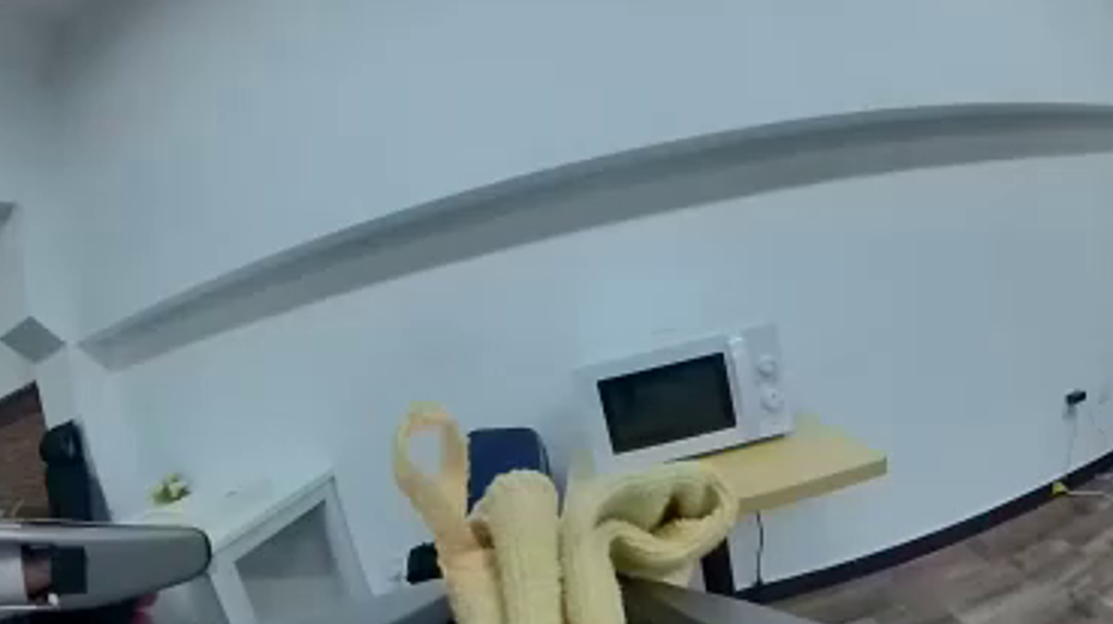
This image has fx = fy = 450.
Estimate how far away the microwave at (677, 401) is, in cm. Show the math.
Physical size: about 43.3 cm
Edge pixels: (583, 422), (784, 378)
Size in the image = sqrt((784 - 583)^2 + (422 - 378)^2) = 206 px
Distance = focal length * physical size / size in the image = 450 * 43.3 / 206 = 94.6 cm
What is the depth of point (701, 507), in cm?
10.5
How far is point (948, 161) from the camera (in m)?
1.160
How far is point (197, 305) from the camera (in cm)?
145.8
